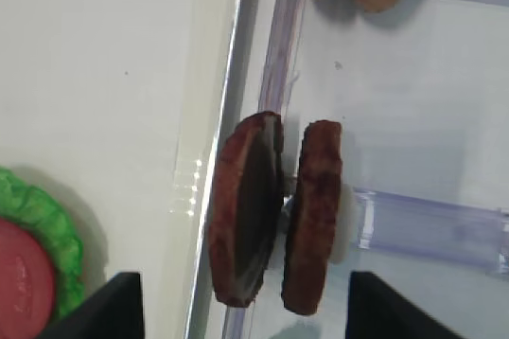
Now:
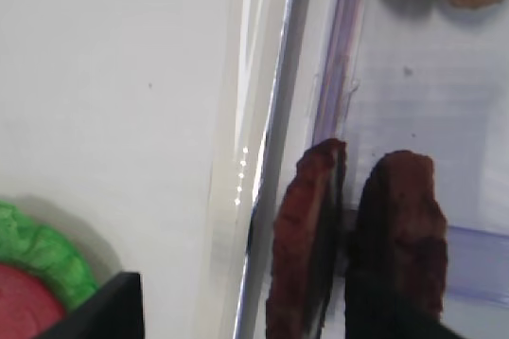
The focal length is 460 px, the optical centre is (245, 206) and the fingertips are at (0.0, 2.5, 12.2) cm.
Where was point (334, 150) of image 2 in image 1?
[267, 117]
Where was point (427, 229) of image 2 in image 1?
[325, 167]
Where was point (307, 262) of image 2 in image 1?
[237, 191]
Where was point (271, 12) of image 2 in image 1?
[226, 14]
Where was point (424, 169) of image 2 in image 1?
[330, 130]
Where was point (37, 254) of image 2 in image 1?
[28, 210]
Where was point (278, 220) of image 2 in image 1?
[217, 162]
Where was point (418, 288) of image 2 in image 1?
[318, 209]
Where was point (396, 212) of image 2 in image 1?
[306, 158]
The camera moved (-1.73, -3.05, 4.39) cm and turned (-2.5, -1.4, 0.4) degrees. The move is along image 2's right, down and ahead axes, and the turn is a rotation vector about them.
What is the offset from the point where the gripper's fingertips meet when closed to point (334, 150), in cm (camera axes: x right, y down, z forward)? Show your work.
In image 1: (267, 117)
Lens distortion: small
With the camera's turn undone = (267, 117) rotated by (2.5, 1.4, -0.4) degrees = (278, 96)
Disparity in x = 278 − 334 = -56 px
Pixels from centre = 278 − 245 = 33 px
Depth = (focal length × move right − pixels from centre × move ahead) ÷ disparity = (460 × (-1.73) − 33 × 4.39) ÷ (-56) = (-795.8 − 144.87) ÷ (-56) = -940.67 ÷ (-56) = 16.8 cm
Right of the camera = (x − centre x) × depth ÷ focal length = (334 − 245) × 16.8 ÷ 460 = 3.3 cm
Down from the camera = (y − centre y) × depth ÷ focal length = (150 − 206) × 16.8 ÷ 460 = -2.0 cm
Offset = (right, down, depth) − fingertips = (3.3, -2.0, 16.8) − (0.0, 2.5, 12.2) = (3.3, -4.5, 4.6) cm
Is that point where the fingertips would close? no
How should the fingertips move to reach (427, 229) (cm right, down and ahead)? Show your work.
In image 1: (325, 167)
Lens distortion: small
With the camera's turn undone = (325, 167) rotated by (2.5, 1.4, -0.4) degrees = (337, 146)
Disparity in x = 337 − 427 = -90 px
Pixels from centre = 337 − 245 = 92 px
Depth = (focal length × move right − pixels from centre × move ahead) ÷ disparity = (460 × (-1.73) − 92 × 4.39) ÷ (-90) = (-795.8 − 403.88) ÷ (-90) = -1199.68 ÷ (-90) = 13.3 cm
Right of the camera = (x − centre x) × depth ÷ focal length = (427 − 245) × 13.3 ÷ 460 = 5.3 cm
Down from the camera = (y − centre y) × depth ÷ focal length = (229 − 206) × 13.3 ÷ 460 = 0.7 cm
Offset = (right, down, depth) − fingertips = (5.3, 0.7, 13.3) − (0.0, 2.5, 12.2) = (5.3, -1.8, 1.1) cm
Is that point where the fingertips would close? no
